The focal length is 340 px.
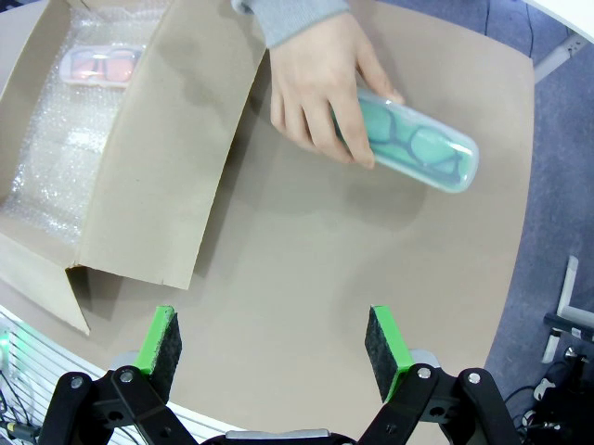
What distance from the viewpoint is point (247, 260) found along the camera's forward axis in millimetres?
379

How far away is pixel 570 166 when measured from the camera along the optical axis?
3.941 feet

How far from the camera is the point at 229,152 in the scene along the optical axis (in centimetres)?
38.6

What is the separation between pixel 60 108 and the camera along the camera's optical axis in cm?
39.9

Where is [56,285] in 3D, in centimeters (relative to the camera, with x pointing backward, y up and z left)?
(-31.4, -6.6, 28.0)

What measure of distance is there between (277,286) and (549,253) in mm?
1418

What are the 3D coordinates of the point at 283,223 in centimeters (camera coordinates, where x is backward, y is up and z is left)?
(-37.8, 0.5, 1.6)

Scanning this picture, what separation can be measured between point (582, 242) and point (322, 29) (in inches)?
65.07

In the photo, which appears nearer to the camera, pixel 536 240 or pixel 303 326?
pixel 303 326

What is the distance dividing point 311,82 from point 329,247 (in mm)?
183

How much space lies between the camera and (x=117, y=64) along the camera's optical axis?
37.5 centimetres

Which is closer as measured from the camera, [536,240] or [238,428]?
[238,428]

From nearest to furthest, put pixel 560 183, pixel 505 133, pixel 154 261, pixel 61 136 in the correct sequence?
1. pixel 154 261
2. pixel 505 133
3. pixel 61 136
4. pixel 560 183

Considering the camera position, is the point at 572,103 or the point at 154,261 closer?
the point at 154,261

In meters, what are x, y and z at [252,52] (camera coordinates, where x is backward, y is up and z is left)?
(-0.348, 0.204, 0.052)

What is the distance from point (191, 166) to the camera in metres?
0.337

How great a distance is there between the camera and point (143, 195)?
31.7 centimetres

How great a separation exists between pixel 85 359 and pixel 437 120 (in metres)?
0.576

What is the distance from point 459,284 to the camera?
1.183 ft

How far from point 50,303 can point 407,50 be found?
57.0 centimetres

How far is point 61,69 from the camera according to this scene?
39.1 centimetres

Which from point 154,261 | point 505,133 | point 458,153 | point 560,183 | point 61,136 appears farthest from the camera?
point 560,183

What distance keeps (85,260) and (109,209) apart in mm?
60
